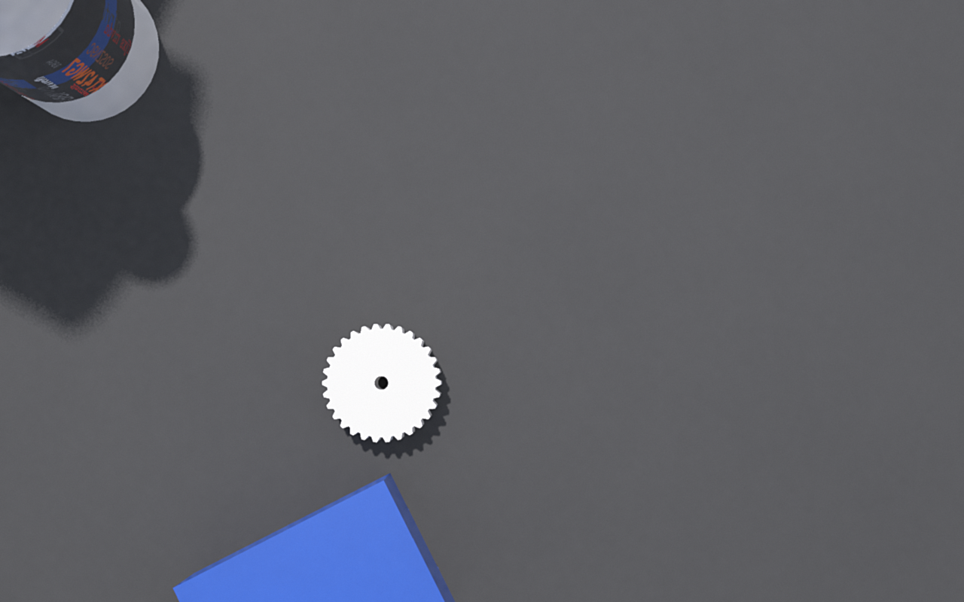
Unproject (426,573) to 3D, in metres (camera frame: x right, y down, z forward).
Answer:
(-0.021, 0.102, 0.518)

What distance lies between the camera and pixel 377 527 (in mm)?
518

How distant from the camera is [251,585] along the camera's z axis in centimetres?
51.7

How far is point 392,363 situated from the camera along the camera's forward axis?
1.773ft

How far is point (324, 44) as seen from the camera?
1.862 feet

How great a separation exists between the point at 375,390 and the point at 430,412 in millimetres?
29

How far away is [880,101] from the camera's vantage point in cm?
56.7

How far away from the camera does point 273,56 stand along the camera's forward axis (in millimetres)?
567

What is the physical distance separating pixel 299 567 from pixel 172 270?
0.440ft

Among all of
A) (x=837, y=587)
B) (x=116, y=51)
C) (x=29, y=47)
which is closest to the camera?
(x=29, y=47)

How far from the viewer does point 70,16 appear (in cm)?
45.8

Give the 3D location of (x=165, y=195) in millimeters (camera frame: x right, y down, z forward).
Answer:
(-129, -43, 564)

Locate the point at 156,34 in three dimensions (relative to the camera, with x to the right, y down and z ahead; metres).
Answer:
(-0.133, -0.109, 0.565)

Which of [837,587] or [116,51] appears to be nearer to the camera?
[116,51]

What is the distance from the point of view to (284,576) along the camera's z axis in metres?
0.517

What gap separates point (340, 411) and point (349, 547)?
0.054 meters

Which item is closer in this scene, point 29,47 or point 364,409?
point 29,47

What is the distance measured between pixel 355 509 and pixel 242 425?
0.228 feet

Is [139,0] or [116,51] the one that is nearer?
[116,51]

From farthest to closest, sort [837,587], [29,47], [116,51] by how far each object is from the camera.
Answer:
[837,587] → [116,51] → [29,47]

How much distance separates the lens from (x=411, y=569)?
1.698ft

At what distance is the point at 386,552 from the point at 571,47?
21.7 cm

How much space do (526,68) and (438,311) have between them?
106 mm
